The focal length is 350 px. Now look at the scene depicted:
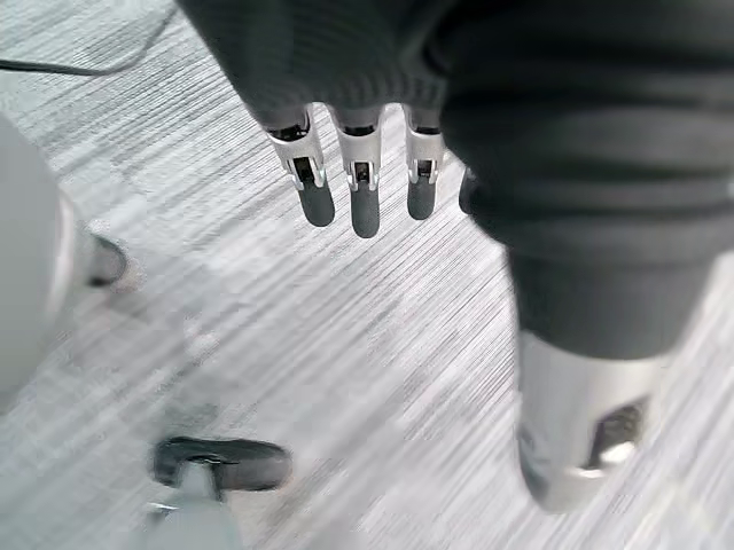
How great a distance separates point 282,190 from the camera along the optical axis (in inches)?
21.69

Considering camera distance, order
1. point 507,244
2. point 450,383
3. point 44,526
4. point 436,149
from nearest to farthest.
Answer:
point 507,244 → point 436,149 → point 44,526 → point 450,383

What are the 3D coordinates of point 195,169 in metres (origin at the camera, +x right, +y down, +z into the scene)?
(-0.269, -0.172, 0.515)

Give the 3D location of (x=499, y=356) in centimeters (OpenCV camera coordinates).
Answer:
(23.8, 14.0, 67.4)

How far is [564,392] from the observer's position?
0.085m

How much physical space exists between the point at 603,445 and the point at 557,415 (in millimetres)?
17

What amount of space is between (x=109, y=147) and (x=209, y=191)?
0.138 m

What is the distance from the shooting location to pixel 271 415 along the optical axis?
52.4 cm

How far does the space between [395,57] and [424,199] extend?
117mm

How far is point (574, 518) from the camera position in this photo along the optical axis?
72.2cm

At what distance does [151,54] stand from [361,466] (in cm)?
70.6

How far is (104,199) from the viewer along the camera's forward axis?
477mm

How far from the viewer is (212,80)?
20.97 inches

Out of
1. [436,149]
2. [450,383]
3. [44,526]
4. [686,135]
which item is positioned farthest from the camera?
[450,383]

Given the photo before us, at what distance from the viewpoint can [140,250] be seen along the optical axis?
0.485 m

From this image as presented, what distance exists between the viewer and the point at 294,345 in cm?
54.1

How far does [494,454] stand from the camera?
2.150 feet

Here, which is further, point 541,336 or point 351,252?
point 351,252

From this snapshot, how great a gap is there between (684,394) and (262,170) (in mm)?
1135

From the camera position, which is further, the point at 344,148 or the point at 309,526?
the point at 309,526

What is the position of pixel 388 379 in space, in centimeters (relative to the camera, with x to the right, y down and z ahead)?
(1.9, 16.1, 58.9)

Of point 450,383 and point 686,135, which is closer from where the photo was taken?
point 686,135

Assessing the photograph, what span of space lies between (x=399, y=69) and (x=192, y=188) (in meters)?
0.535
